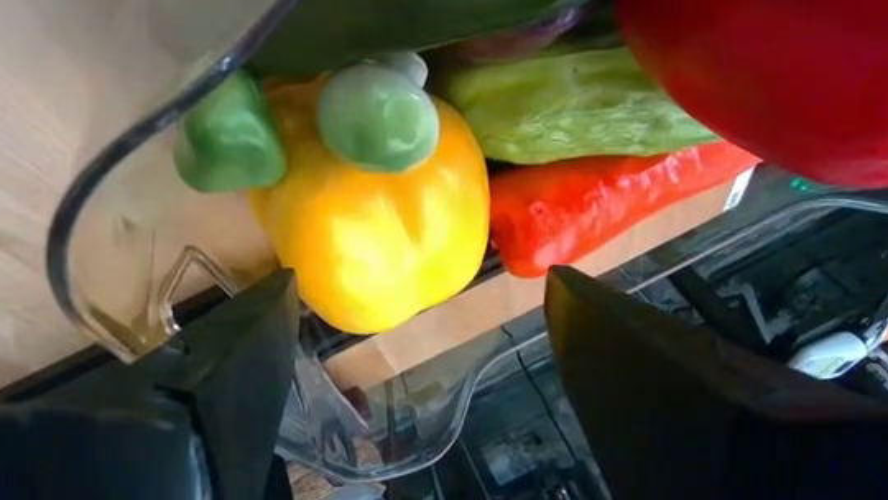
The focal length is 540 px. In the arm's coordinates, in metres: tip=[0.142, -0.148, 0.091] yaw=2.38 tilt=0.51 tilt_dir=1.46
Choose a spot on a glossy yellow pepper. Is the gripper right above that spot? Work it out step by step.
Glossy yellow pepper: at (377, 234)
Where the gripper would land: (360, 181)
Error right in the image ~ 0.002 m
Error up in the image ~ -0.016 m
Image right, in the arm's axes = (cos(yaw), sin(yaw)) = (cos(2.38), sin(2.38)) = (-0.724, 0.690)
Image up, in the arm's axes = (-sin(yaw), cos(yaw)) = (-0.690, -0.724)
Move = error right * image right + error up * image up = 0.002 * (-0.724, 0.690) + (-0.016) * (-0.690, -0.724) = (0.010, 0.013) m
New position = tip + move = (0.142, -0.148) + (0.010, 0.013) = (0.152, -0.135) m
Distance to move = sqrt(0.010**2 + 0.013**2) = 0.016 m
Lined up (within 0.02 m)? 0.016 < 0.02, so yes
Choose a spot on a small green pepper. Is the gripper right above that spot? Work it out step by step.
Small green pepper: at (231, 160)
Where the gripper would land: (360, 181)
Error right in the image ~ -0.031 m
Error up in the image ~ 0.016 m
Image right, in the arm's axes = (cos(yaw), sin(yaw)) = (cos(2.38), sin(2.38)) = (-0.724, 0.690)
Image up, in the arm's axes = (-sin(yaw), cos(yaw)) = (-0.690, -0.724)
Move = error right * image right + error up * image up = -0.031 * (-0.724, 0.690) + 0.016 * (-0.690, -0.724) = (0.011, -0.033) m
New position = tip + move = (0.142, -0.148) + (0.011, -0.033) = (0.153, -0.181) m
Distance to move = sqrt(0.011**2 + (-0.033)**2) = 0.035 m
Lined up (within 0.02 m)? 0.035 >= 0.02, so no
